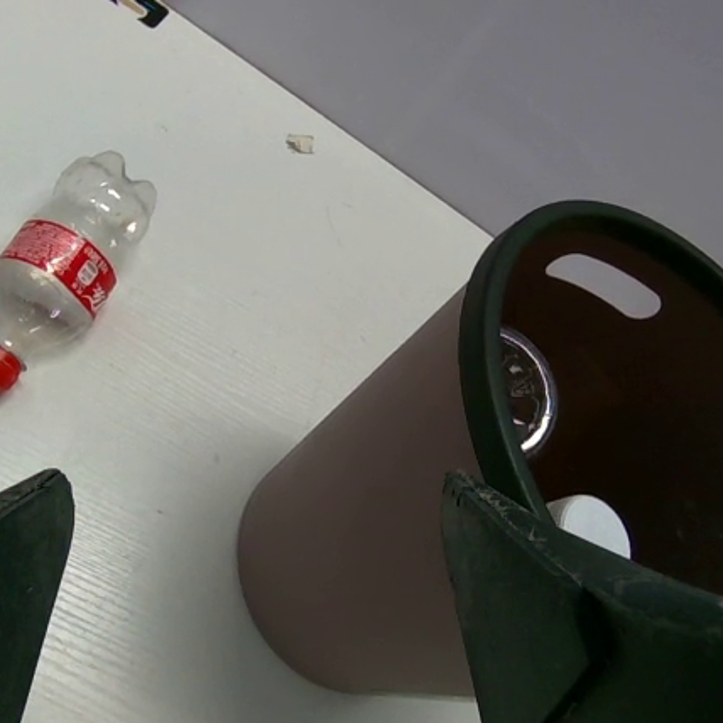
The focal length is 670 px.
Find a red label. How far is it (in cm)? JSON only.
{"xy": [44, 244], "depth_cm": 36.8}
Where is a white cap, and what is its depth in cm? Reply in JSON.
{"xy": [585, 516], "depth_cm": 21.5}
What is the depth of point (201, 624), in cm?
37.7
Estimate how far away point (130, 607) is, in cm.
36.5
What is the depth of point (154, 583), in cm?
37.5
